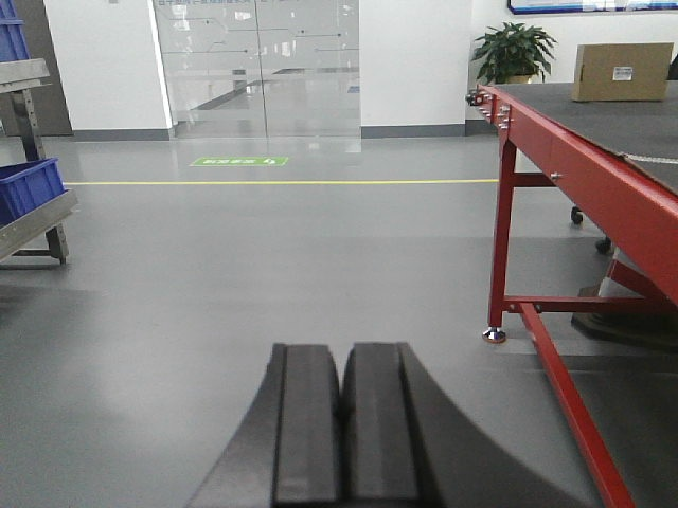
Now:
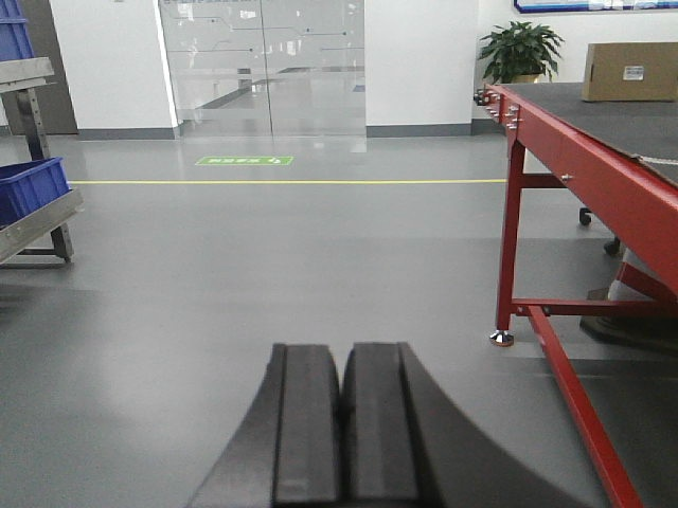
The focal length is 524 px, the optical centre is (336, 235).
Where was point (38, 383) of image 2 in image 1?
[35, 383]
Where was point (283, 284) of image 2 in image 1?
[278, 283]
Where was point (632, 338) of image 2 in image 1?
[623, 334]
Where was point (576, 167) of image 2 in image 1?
[566, 166]
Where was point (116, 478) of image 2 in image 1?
[113, 476]
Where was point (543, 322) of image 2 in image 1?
[535, 319]
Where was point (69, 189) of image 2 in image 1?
[64, 190]
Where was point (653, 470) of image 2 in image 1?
[643, 463]
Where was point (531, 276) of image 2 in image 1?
[524, 275]
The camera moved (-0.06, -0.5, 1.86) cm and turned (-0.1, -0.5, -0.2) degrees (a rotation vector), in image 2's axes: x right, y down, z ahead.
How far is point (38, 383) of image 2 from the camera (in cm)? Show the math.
In image 1: (35, 383)
Lens distortion: small
With the camera's turn undone = (35, 383) rotated by (0.1, 0.5, 0.2) degrees = (41, 380)
Shift in x = 41 − 38 = 3 px, too small to triangulate
Depth by eye ≈ 163.9 cm
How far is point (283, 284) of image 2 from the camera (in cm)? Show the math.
In image 1: (278, 283)
Lens distortion: small
With the camera's turn undone = (278, 283) rotated by (0.1, 0.5, 0.2) degrees = (282, 282)
Shift in y = 282 − 284 = -2 px, too small to triangulate
Depth by eye ≈ 220.2 cm
